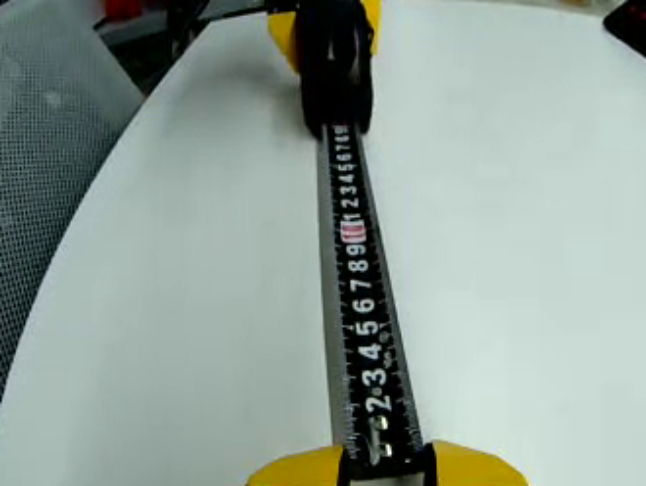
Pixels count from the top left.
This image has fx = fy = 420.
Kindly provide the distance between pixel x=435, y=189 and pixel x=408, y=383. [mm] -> 117 mm
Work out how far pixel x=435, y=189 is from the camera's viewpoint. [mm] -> 215 mm
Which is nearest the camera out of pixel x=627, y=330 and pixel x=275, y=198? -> pixel x=627, y=330
